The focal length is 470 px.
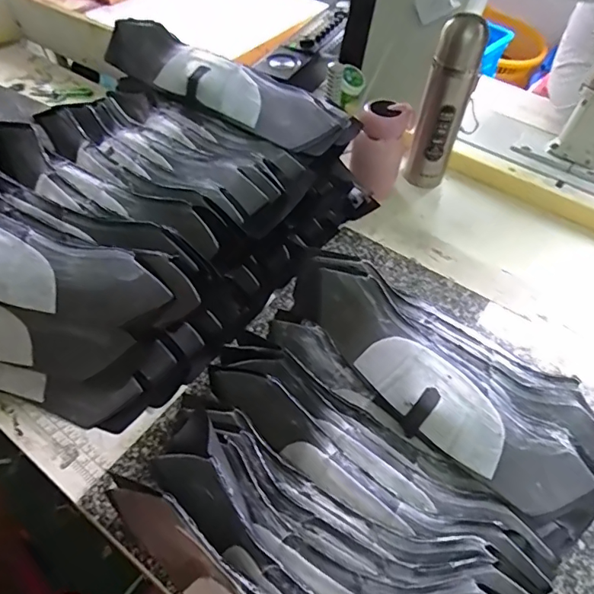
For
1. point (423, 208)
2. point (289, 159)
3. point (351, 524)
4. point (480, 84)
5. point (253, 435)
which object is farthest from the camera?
point (480, 84)

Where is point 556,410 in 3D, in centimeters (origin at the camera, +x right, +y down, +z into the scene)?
(23.1, 10.1, 42.0)

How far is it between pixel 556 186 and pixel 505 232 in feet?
0.475

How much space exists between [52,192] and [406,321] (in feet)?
1.226

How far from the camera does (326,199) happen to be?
617mm

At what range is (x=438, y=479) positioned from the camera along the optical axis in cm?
39.9

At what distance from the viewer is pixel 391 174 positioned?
719 mm

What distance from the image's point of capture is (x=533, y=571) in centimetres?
37.5

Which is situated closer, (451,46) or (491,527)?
(491,527)

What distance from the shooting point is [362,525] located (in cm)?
36.7

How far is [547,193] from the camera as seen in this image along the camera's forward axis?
2.410ft

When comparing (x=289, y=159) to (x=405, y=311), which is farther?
(x=289, y=159)

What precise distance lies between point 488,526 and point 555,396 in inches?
5.09

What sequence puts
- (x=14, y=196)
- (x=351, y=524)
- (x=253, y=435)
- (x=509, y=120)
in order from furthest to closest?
(x=509, y=120), (x=14, y=196), (x=253, y=435), (x=351, y=524)

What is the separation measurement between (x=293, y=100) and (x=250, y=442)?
0.398 metres

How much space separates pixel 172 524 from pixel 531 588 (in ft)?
0.924

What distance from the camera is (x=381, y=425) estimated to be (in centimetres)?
41.7

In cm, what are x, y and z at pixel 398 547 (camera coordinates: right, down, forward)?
(7.9, 19.3, 36.4)

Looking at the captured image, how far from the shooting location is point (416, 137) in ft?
2.398

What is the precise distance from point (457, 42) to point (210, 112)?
33.9 centimetres

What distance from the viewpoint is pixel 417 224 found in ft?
2.292

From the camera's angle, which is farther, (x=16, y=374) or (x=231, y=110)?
(x=231, y=110)

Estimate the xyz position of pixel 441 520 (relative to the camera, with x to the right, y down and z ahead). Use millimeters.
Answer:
(117, 181, 382)
